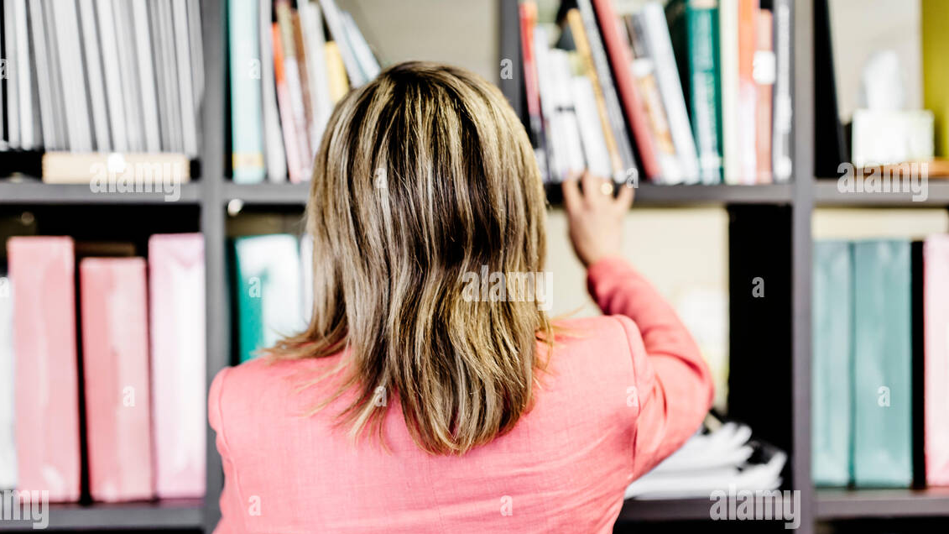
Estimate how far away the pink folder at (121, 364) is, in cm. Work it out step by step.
Edges: (112, 257), (121, 502)
Real size ~ 33.3 cm
Size in the image = sqrt((121 - 112)**2 + (502 - 257)**2) = 245 px
Focal length ~ 690 px
Distance = focal length * real size / size in the image = 690 * 33.3 / 245 = 93.8 cm
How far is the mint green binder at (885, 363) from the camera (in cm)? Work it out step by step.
Edges: (882, 238), (882, 487)
Real size ~ 35.8 cm
Size in the image = 487 - 238 = 249 px
Distance = focal length * real size / size in the image = 690 * 35.8 / 249 = 99.2 cm
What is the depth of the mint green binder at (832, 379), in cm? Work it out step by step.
Edges: (832, 240), (832, 487)
Real size ~ 35.9 cm
Size in the image = 487 - 240 = 247 px
Distance = focal length * real size / size in the image = 690 * 35.9 / 247 = 100.3 cm
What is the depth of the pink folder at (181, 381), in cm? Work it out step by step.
Edges: (176, 233), (179, 498)
Real size ~ 36.3 cm
Size in the image = sqrt((179 - 176)**2 + (498 - 233)**2) = 265 px
Distance = focal length * real size / size in the image = 690 * 36.3 / 265 = 94.5 cm
